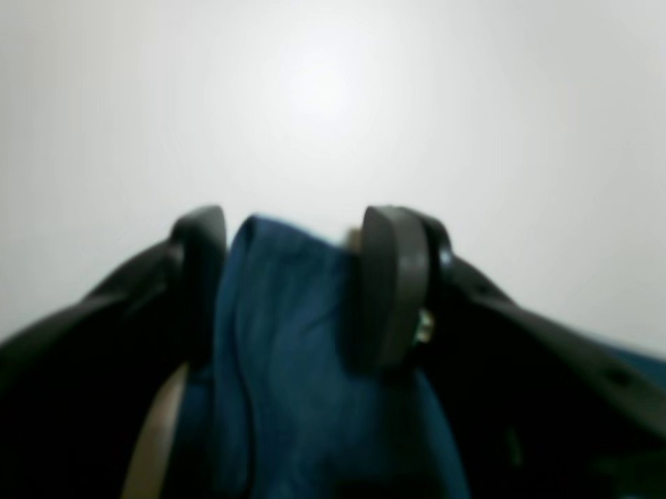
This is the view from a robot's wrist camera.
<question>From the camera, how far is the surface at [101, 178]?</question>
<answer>11.1 centimetres or so.</answer>
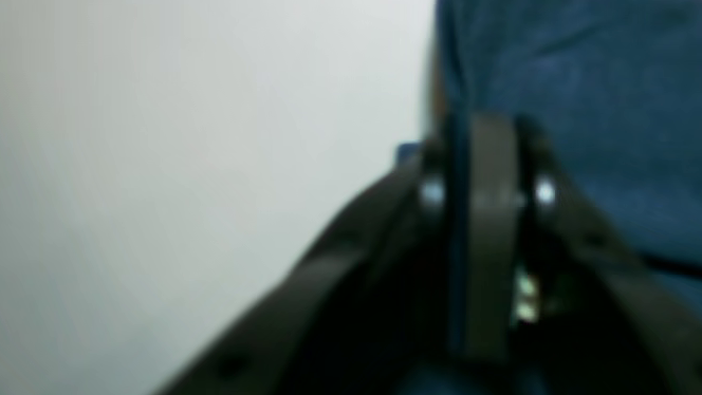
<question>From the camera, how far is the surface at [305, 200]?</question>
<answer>14.6 centimetres or so.</answer>
